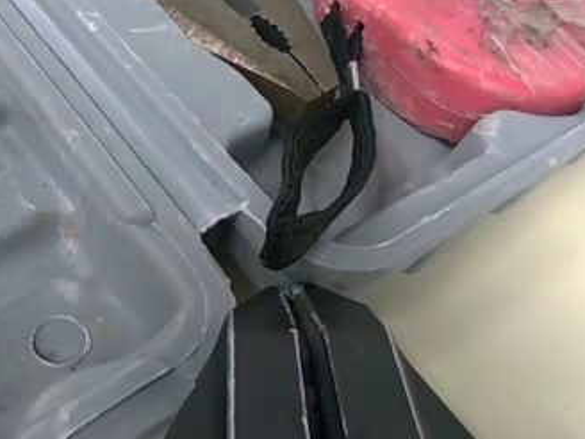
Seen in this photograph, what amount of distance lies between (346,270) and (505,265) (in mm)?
52

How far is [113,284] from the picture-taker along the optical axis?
0.10 metres

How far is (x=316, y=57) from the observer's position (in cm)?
12.8

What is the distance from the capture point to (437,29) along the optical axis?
138 mm

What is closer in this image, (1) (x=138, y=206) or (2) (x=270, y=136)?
(1) (x=138, y=206)

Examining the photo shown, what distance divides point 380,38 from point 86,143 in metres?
0.06

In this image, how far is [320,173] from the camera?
125 mm

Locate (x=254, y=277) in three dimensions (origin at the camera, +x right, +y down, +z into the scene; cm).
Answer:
(-0.6, 0.9, 10.6)

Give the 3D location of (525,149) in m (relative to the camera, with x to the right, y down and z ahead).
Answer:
(0.040, -0.012, 0.129)

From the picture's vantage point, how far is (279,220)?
97 mm

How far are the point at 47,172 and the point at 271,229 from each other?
38 millimetres

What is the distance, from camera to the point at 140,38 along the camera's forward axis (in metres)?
0.12

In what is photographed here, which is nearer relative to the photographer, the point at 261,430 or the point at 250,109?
the point at 261,430

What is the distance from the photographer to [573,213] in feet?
0.52

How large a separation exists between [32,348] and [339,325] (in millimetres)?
42

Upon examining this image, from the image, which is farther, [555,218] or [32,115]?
[555,218]

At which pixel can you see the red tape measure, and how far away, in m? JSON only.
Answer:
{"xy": [471, 18], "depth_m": 0.142}

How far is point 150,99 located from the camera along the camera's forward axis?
11.0 centimetres
